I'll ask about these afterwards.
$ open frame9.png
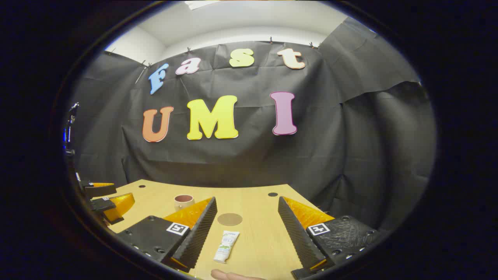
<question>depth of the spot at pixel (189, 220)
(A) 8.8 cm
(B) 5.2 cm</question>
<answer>(A) 8.8 cm</answer>
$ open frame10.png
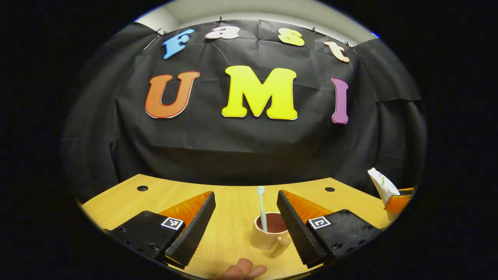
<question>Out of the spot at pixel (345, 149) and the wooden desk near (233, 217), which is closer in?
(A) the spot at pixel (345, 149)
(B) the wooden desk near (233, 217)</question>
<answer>(B) the wooden desk near (233, 217)</answer>
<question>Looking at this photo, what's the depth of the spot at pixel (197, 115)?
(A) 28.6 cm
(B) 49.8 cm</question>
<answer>(B) 49.8 cm</answer>
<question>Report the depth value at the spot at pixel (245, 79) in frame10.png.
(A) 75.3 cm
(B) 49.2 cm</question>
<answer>(B) 49.2 cm</answer>
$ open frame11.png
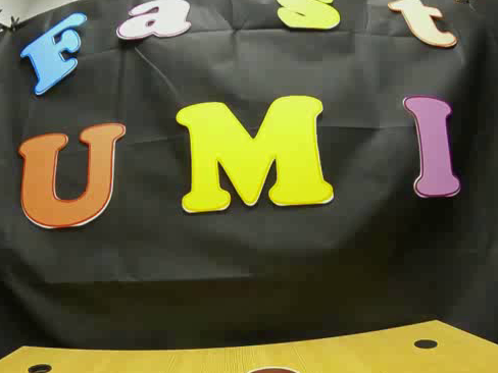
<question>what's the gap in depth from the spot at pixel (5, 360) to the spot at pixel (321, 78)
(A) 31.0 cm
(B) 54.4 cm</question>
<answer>(A) 31.0 cm</answer>
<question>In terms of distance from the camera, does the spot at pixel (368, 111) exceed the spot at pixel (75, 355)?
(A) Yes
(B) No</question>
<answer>(A) Yes</answer>
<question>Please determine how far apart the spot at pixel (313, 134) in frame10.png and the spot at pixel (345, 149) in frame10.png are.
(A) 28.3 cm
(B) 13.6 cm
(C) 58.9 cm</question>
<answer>(A) 28.3 cm</answer>
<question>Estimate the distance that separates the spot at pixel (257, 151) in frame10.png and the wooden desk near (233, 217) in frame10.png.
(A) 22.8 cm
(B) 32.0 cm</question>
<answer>(B) 32.0 cm</answer>
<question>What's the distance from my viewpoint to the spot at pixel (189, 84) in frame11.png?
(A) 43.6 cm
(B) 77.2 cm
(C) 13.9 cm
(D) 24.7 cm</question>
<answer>(B) 77.2 cm</answer>
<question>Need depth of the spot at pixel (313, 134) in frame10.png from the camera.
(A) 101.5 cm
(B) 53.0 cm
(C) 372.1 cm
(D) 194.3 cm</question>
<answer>(B) 53.0 cm</answer>
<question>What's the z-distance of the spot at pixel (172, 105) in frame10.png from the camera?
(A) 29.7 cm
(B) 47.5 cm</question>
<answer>(B) 47.5 cm</answer>
